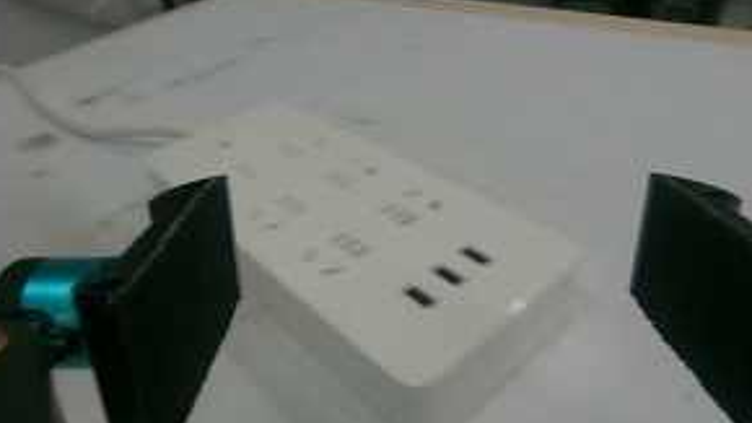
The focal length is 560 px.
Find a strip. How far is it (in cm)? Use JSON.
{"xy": [361, 268], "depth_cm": 20.7}
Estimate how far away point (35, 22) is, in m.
1.18
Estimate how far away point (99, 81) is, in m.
0.48
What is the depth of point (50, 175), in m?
0.36
